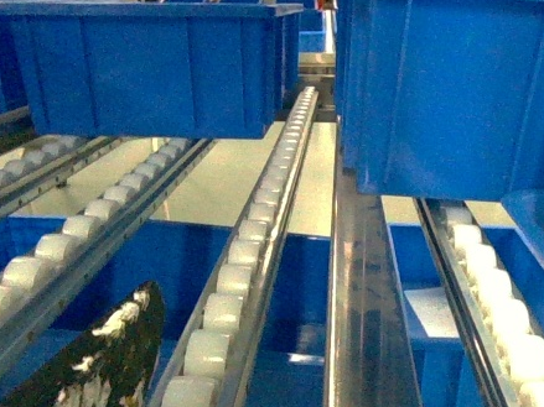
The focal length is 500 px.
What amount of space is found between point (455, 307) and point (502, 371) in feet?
0.283

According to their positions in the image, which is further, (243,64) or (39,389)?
(243,64)

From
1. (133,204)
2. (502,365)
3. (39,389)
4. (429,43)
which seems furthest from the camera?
(133,204)

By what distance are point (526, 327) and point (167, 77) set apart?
1.679 feet

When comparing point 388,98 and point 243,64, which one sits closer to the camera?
point 388,98

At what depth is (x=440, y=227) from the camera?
16.54 inches

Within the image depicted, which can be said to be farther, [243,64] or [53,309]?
[243,64]

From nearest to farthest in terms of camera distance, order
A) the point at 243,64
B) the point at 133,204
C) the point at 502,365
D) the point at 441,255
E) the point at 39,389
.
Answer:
the point at 39,389
the point at 502,365
the point at 441,255
the point at 133,204
the point at 243,64

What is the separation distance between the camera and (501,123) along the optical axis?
1.201 ft

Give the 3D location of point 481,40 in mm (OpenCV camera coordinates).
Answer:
(151, -118, 341)

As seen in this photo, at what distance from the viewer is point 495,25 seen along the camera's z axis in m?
0.336

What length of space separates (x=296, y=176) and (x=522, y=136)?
0.888ft

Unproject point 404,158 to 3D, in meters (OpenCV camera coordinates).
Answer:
(0.105, -0.035, 0.386)

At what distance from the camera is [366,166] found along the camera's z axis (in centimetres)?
39.5

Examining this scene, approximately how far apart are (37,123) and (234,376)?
53.8 centimetres

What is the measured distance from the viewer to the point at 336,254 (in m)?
0.336

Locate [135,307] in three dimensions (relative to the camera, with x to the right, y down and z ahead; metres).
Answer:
(-0.023, 0.018, 0.091)

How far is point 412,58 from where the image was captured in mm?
353

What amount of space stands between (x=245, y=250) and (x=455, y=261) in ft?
0.518

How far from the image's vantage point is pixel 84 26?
62.2 cm

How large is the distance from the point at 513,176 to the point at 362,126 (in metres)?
0.128

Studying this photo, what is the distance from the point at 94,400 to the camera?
0.078m

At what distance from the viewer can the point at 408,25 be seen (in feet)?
1.115
